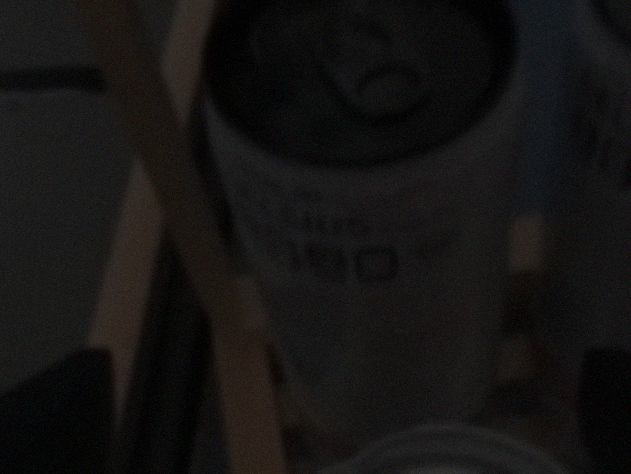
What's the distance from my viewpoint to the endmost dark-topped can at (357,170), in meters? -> About 0.143 m
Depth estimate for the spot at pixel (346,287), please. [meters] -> About 0.167 m
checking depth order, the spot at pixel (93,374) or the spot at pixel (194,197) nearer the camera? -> The spot at pixel (93,374)
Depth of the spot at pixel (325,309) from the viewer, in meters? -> About 0.176 m
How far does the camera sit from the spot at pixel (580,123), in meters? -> About 0.167 m
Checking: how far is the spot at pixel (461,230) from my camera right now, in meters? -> About 0.160 m
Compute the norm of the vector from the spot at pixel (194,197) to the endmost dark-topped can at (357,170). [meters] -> About 0.081 m
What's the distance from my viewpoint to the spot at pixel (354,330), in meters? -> About 0.181 m
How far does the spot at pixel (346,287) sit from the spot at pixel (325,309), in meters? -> About 0.010 m
